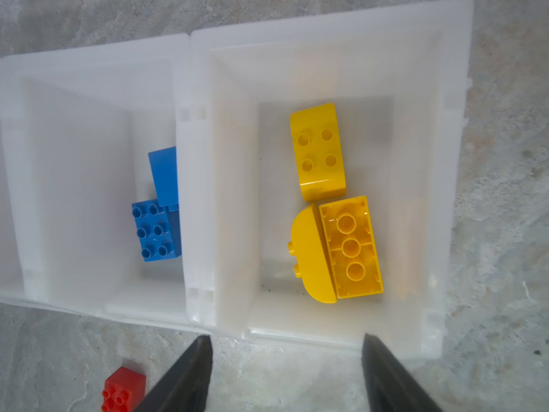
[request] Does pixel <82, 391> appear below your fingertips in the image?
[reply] yes
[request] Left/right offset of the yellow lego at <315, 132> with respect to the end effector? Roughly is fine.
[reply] right 2cm
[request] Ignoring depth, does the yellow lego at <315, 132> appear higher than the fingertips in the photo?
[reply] yes
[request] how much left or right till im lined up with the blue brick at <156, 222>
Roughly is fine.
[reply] left 11cm
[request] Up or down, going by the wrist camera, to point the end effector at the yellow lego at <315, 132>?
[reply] up
